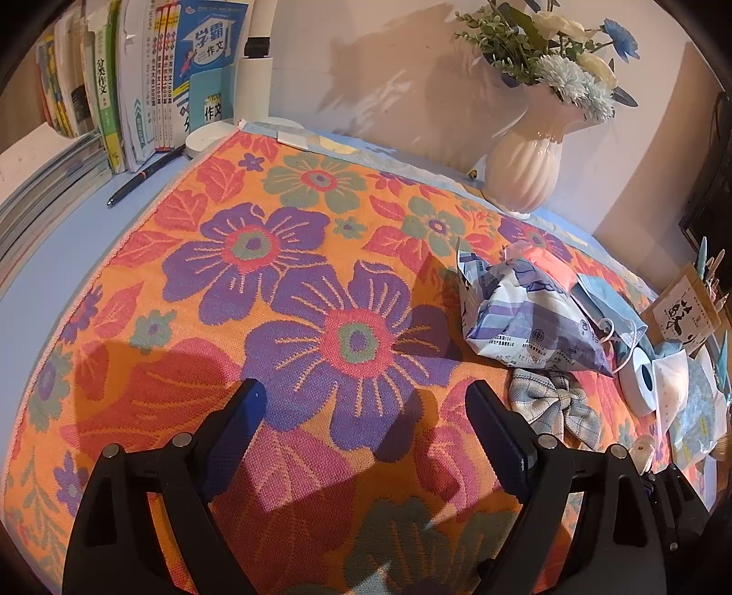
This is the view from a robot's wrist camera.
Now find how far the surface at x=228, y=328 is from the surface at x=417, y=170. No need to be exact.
29 cm.
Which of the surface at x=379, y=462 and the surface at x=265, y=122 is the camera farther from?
The surface at x=265, y=122.
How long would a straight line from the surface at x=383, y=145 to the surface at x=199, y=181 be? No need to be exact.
28 cm.
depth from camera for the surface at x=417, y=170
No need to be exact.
31 cm.
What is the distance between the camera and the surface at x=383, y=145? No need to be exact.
37 cm.
